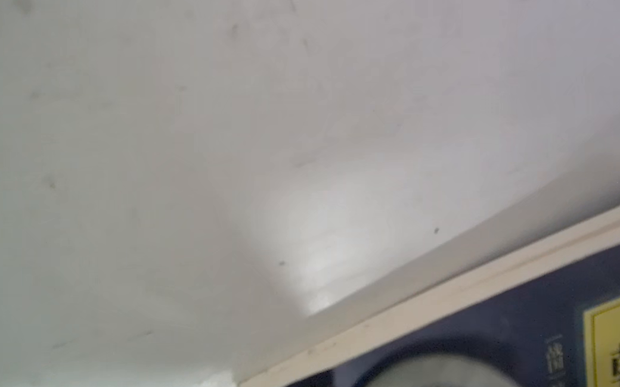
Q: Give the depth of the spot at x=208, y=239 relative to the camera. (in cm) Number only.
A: 7.2
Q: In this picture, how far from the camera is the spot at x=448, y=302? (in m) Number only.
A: 0.085
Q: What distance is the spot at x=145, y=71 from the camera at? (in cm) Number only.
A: 6.1
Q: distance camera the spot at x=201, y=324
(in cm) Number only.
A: 7.8
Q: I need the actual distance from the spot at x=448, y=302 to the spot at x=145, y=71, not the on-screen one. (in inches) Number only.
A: 2.8
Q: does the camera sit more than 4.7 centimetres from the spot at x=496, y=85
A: yes
